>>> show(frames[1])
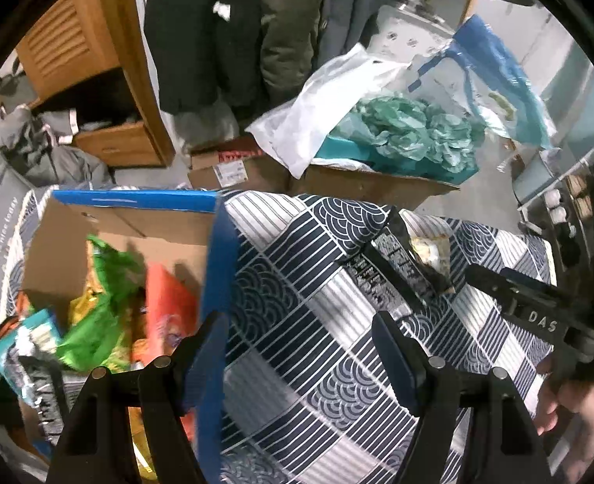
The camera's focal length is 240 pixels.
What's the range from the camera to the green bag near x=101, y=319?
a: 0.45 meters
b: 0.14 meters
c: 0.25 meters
b: 0.14 meters
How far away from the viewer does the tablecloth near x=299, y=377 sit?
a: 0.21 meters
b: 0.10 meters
a: 0.21 meters
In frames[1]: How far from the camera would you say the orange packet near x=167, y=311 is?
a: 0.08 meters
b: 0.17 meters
b: 0.17 meters
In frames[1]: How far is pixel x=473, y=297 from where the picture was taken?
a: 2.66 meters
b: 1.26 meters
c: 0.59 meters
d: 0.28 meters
d: 0.28 meters
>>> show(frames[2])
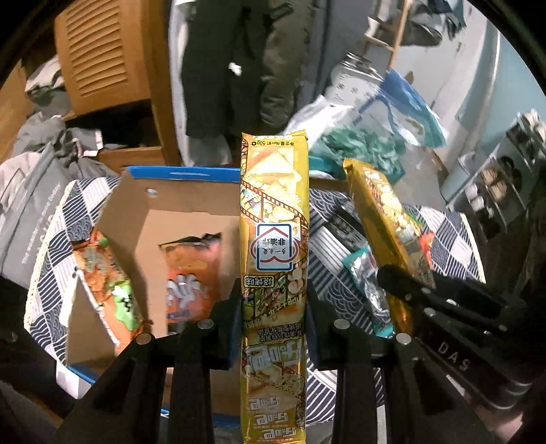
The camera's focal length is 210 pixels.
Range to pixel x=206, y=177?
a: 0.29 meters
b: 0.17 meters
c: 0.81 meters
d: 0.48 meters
a: 0.29 meters
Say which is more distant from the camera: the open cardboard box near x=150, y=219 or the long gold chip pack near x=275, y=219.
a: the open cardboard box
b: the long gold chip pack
a: the open cardboard box
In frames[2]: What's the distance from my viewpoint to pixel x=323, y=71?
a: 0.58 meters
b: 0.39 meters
b: 0.39 meters
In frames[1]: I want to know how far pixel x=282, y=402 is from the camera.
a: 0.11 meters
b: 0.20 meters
b: 0.20 meters
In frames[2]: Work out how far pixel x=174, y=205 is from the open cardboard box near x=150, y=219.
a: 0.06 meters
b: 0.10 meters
a: 0.06 meters
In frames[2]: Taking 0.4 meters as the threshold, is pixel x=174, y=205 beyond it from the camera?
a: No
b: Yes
a: No
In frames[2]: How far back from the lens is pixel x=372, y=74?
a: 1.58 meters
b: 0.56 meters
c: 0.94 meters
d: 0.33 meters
b: 0.56 meters
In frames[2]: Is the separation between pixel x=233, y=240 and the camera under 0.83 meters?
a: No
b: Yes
b: Yes
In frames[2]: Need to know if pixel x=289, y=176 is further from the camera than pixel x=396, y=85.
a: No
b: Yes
a: No
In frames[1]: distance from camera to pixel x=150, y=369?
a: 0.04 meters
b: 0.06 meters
b: 0.06 meters
